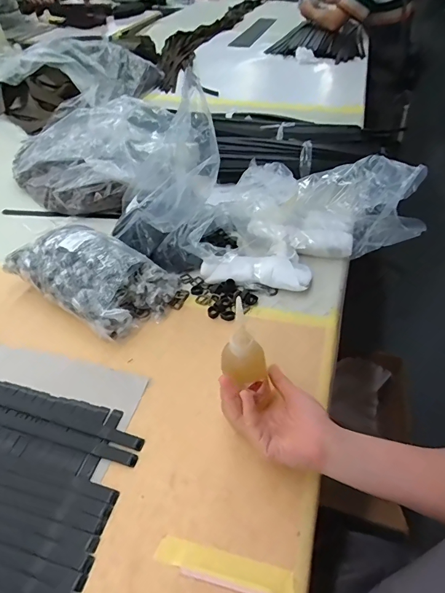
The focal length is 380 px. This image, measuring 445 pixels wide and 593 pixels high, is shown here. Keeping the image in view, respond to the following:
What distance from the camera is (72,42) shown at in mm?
1418

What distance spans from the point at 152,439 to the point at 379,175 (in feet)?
1.802

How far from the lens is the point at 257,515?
0.412 metres

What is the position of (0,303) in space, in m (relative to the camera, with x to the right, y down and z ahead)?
(-0.380, 0.012, 0.655)

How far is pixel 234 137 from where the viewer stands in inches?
38.15

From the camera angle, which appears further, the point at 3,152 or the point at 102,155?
the point at 3,152

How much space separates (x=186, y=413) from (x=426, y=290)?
839 mm

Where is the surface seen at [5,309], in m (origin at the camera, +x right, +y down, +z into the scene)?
(-0.371, 0.023, 0.653)

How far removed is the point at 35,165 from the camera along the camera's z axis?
0.920 metres

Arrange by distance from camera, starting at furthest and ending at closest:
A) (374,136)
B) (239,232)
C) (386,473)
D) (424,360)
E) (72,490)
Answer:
1. (424,360)
2. (374,136)
3. (239,232)
4. (72,490)
5. (386,473)

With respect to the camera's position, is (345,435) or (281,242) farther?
(281,242)

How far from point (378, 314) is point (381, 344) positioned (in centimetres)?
11.4

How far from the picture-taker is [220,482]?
0.443m

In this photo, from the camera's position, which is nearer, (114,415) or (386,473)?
(386,473)

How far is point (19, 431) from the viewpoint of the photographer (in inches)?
19.38

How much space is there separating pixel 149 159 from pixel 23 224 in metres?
0.322

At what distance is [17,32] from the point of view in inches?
87.91

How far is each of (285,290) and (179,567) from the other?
1.355 ft

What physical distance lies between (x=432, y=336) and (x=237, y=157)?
0.798 meters

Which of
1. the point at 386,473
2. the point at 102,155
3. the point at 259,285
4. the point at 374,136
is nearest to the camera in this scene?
the point at 386,473

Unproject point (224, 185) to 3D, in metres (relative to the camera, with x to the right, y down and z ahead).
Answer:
(0.005, -0.256, 0.883)

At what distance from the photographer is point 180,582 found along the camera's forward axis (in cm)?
37.5

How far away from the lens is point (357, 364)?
1190 millimetres
